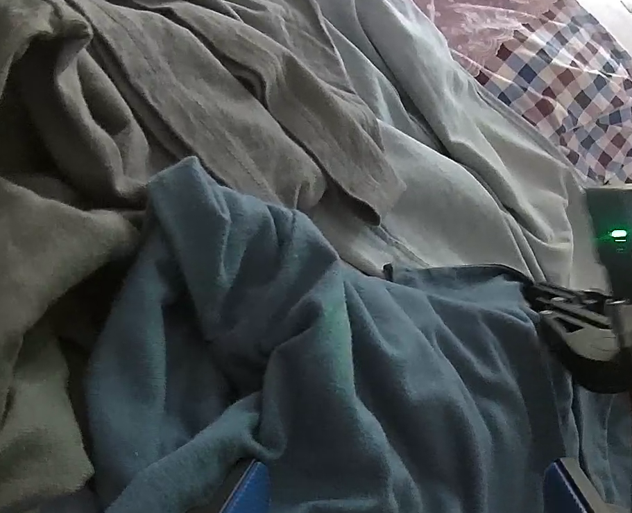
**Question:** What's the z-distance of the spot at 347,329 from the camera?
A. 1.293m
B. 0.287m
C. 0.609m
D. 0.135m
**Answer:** D

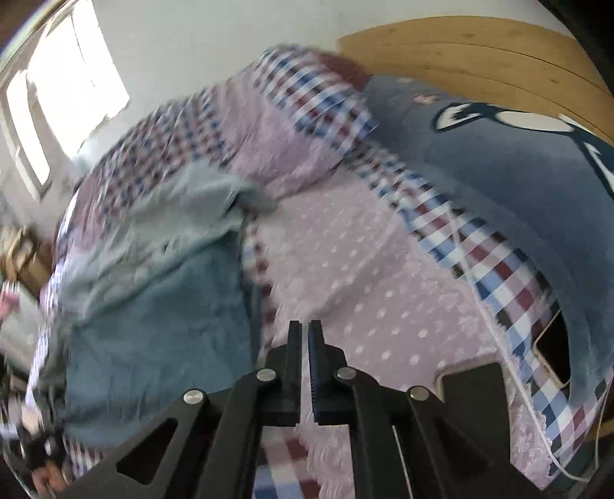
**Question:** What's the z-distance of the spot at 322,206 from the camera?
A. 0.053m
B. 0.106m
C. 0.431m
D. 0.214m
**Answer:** C

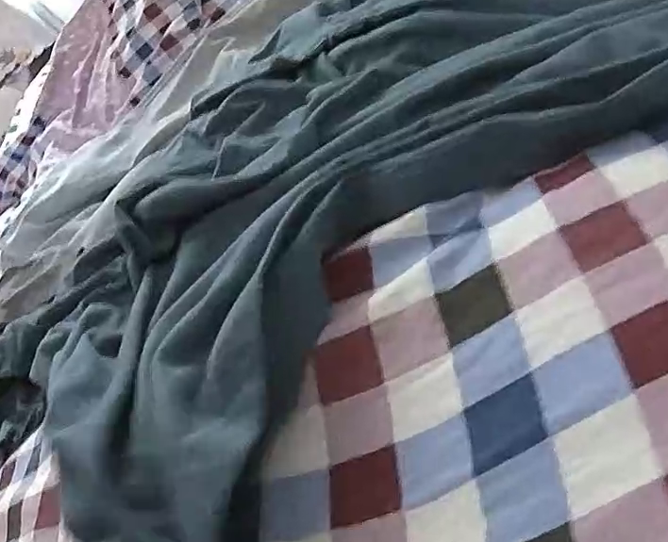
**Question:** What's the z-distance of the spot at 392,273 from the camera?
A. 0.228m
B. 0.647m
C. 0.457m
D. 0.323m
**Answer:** A

